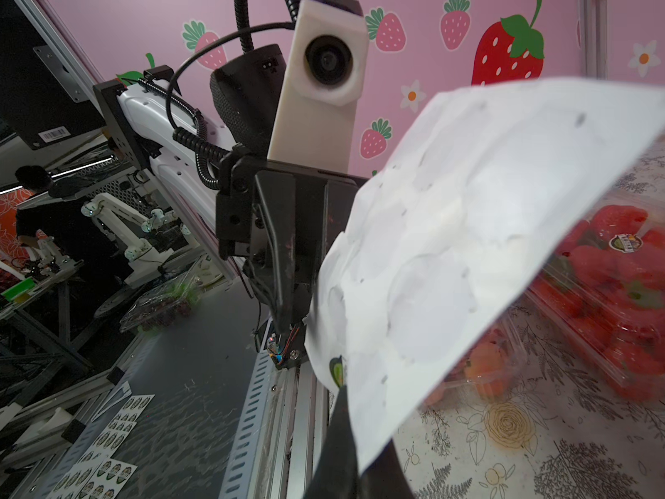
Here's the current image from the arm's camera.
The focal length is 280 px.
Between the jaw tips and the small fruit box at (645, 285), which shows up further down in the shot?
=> the jaw tips
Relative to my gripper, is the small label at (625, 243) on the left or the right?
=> right
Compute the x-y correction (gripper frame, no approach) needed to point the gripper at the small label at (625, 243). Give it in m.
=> right: 0.235 metres / down: 0.021 metres
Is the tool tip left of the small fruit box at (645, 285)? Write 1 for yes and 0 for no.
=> 1
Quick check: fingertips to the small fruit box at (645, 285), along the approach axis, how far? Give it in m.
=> 0.136 metres
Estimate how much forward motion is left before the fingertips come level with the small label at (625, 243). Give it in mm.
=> 159 millimetres
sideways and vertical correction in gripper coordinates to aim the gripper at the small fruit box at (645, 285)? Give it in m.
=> right: 0.243 metres / down: 0.046 metres
